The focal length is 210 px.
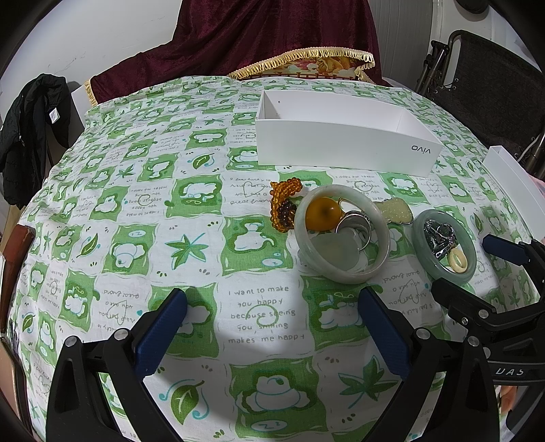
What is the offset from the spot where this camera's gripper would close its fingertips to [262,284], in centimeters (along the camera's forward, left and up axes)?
(-1.3, 0.6, 0.4)

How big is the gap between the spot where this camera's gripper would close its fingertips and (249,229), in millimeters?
40

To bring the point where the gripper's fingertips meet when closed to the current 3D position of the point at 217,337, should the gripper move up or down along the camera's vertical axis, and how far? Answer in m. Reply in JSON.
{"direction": "down", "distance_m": 0.021}

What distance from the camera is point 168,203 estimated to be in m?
0.154

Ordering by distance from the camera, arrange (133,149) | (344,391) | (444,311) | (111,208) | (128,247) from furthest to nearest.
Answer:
(133,149) > (111,208) > (128,247) > (444,311) > (344,391)

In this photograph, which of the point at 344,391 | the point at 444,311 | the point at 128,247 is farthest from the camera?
the point at 128,247

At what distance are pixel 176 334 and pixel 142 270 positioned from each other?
5.1cm

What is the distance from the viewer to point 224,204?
0.153 m

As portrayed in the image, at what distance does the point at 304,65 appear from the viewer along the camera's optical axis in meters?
0.386

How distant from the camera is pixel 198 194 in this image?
0.159 metres

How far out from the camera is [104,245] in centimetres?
12.8

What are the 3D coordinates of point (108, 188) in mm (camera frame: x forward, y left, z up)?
(170, 176, 46)

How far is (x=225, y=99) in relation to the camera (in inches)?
11.86

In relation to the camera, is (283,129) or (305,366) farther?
(283,129)

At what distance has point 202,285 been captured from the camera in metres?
0.116

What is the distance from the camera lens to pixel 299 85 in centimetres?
34.1

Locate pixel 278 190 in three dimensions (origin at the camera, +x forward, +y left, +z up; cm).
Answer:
(13.4, -0.4, 2.6)

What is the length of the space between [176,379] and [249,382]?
39 mm

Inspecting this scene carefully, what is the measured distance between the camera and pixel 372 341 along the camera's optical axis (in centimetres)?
9.3

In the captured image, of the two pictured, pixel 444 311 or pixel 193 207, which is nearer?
pixel 444 311

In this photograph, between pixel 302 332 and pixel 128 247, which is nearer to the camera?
pixel 302 332

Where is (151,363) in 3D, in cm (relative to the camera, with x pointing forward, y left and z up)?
(6.3, 5.0, -5.5)

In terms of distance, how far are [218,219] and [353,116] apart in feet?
0.685

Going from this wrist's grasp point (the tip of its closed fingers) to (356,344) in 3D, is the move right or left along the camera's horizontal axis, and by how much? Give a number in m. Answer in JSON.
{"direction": "right", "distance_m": 0.045}

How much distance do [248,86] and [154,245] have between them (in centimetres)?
37.5

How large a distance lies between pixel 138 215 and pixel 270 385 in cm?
15.5

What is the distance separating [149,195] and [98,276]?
8.3 cm
